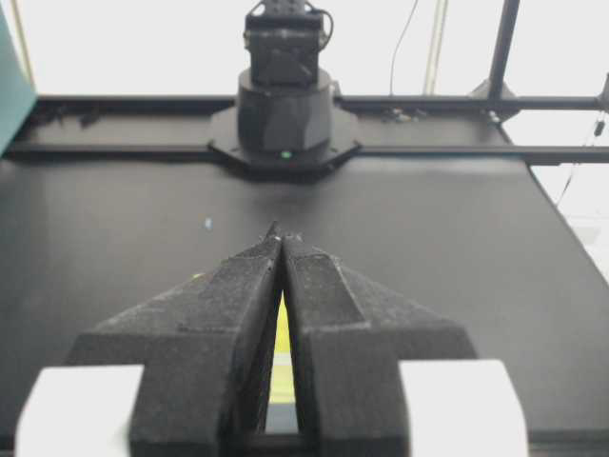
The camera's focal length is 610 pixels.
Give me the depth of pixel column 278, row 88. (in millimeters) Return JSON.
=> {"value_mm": 673}
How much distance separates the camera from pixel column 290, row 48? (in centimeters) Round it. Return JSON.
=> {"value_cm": 64}
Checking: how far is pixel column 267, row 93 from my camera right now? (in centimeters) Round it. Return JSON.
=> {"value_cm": 67}
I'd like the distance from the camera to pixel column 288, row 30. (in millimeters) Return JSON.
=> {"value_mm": 633}
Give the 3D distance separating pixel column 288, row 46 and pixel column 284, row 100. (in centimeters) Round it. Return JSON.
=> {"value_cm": 6}
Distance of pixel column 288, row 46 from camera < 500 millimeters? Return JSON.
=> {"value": false}
